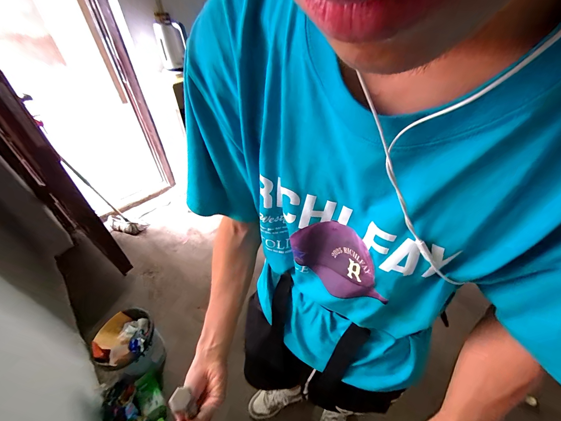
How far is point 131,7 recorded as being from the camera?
53.04 inches

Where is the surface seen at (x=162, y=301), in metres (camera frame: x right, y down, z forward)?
(-0.642, 0.499, 1.375)

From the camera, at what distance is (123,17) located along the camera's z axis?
4.224ft

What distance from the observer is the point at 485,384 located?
301 mm

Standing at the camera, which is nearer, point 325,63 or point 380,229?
point 325,63

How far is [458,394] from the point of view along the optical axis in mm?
315

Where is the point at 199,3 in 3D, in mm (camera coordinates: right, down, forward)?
(-479, -1222, 1489)

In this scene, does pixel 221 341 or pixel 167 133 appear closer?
pixel 221 341

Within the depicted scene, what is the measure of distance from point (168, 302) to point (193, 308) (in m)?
0.147

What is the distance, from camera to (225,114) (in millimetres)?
274

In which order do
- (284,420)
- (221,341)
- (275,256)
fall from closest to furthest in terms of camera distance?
(275,256) → (221,341) → (284,420)

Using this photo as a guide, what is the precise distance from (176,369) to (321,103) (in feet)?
4.441

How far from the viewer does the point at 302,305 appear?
1.393 ft

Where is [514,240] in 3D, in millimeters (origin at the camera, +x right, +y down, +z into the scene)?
(180, 23, 194)

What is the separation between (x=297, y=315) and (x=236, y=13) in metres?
0.418

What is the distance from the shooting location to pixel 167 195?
2013mm

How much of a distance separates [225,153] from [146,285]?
1.389m

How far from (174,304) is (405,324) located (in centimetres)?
134.3

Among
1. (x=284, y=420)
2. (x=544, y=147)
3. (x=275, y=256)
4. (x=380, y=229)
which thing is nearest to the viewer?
(x=544, y=147)

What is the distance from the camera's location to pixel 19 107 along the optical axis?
92.2 centimetres

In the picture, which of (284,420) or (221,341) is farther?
(284,420)

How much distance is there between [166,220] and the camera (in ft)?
6.054

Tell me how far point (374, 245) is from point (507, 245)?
0.332ft
